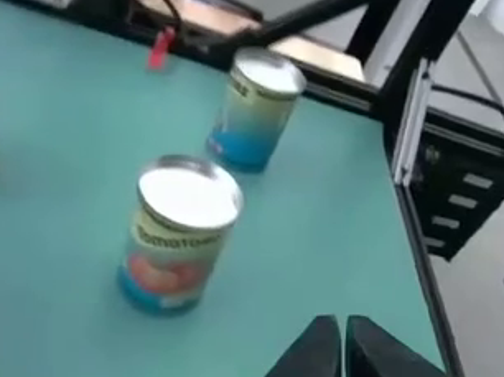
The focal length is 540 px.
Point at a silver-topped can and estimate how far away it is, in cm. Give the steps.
Location: (266, 83)
Endpoints: (237, 168), (275, 54)
Apparent size = √((275 − 237)² + (168 − 54)²) = 120 px
True size ≈ 11.6 cm
Distance = focal length × true size / apparent size = 540 × 11.6 / 120 = 52.2 cm
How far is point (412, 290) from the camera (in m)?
0.517
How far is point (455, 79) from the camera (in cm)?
339.5
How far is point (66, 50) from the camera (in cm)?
55.6
